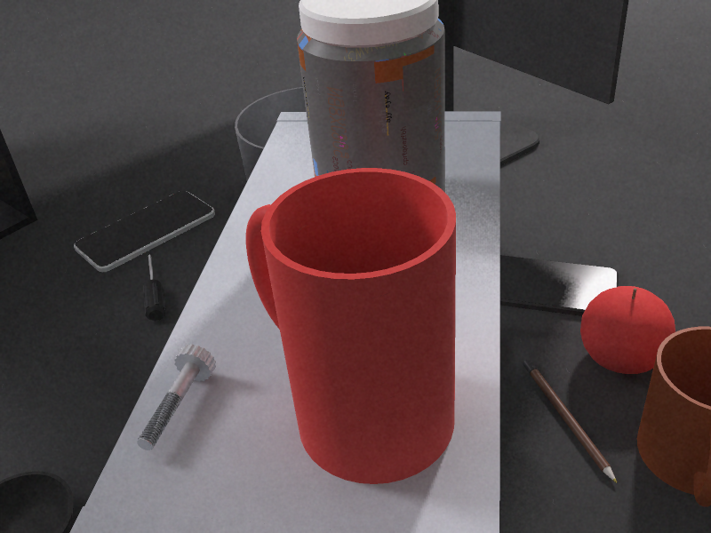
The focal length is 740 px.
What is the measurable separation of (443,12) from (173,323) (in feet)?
1.548

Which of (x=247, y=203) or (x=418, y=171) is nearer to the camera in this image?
(x=418, y=171)

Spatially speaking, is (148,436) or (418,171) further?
(418,171)

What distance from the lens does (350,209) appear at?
0.309 metres

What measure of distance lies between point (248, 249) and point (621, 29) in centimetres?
53.0

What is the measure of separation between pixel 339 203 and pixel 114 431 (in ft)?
1.396

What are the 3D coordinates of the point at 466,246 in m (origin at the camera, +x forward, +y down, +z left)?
(0.438, -0.012, -0.065)

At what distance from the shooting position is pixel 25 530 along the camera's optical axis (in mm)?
564

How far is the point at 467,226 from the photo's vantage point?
45.4 cm

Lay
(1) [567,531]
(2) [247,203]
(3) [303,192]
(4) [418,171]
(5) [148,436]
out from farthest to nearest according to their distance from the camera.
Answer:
(1) [567,531] > (2) [247,203] > (4) [418,171] > (5) [148,436] > (3) [303,192]

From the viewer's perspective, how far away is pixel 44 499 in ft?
1.903

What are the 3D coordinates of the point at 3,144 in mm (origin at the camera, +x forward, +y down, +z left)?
(853, -141, 405)

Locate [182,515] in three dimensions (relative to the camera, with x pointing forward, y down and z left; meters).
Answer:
(0.307, 0.103, 0.072)

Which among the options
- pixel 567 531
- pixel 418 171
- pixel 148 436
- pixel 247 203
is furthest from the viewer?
pixel 567 531

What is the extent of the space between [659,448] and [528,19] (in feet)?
1.540

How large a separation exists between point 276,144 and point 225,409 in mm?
259

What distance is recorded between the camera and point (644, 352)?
60.5 centimetres

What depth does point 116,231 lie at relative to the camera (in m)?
0.872

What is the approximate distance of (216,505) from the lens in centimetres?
31.0

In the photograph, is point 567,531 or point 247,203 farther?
point 567,531

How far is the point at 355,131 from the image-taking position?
0.400 m

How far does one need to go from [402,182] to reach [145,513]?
173mm

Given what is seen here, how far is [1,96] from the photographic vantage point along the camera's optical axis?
48.66 inches
